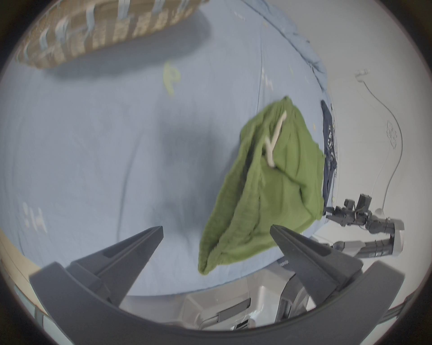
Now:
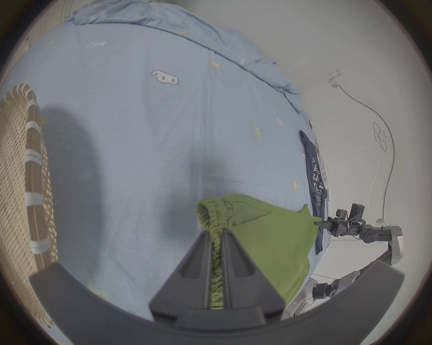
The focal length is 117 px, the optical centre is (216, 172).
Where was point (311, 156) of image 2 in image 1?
[328, 121]
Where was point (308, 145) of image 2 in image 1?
[326, 112]
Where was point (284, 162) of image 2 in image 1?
[307, 102]
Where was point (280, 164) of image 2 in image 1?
[304, 100]
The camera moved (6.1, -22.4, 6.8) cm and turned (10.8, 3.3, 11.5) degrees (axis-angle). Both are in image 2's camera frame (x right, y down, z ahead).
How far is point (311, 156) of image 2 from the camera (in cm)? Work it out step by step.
Same point in image 1: (328, 121)
Lens distortion: too large to triangulate
Depth by eye ≈ 48.4 cm
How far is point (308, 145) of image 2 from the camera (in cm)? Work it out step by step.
Same point in image 1: (326, 112)
Lens distortion: too large to triangulate
Depth by eye ≈ 49.1 cm
